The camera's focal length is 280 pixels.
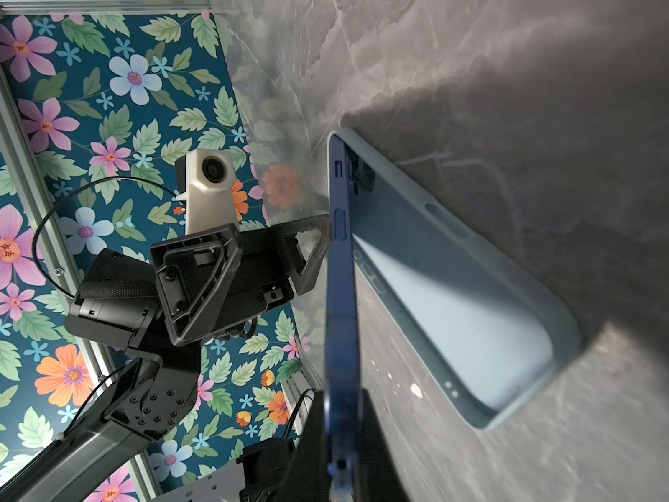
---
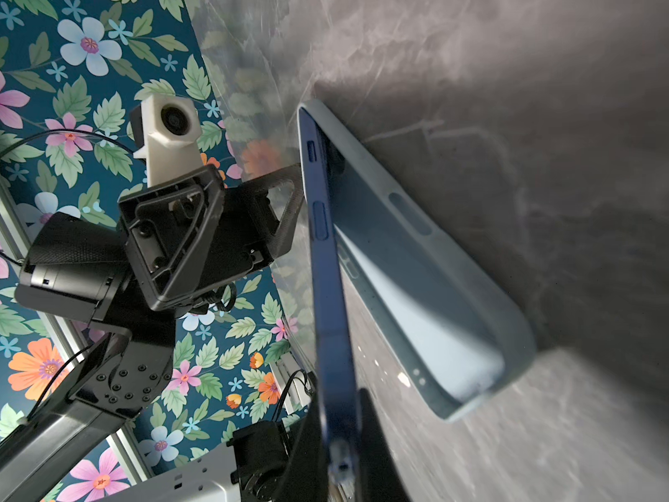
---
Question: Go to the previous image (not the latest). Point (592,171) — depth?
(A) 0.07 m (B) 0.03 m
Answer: A

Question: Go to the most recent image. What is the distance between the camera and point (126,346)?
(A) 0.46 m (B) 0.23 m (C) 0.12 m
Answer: B

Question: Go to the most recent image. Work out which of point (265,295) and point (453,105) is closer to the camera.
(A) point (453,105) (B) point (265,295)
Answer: A

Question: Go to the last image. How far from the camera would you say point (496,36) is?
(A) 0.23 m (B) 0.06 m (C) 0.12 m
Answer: B

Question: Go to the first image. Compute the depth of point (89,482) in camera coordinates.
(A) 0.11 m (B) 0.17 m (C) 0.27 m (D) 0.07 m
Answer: C

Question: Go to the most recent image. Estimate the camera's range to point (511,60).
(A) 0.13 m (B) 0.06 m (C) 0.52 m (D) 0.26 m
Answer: B

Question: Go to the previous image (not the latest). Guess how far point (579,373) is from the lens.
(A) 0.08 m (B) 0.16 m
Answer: A

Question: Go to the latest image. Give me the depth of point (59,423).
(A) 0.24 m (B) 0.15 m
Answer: A

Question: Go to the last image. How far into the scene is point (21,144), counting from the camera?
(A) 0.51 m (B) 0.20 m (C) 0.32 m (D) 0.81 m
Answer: A

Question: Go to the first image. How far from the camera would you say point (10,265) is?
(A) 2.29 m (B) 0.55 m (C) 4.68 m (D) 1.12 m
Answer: B

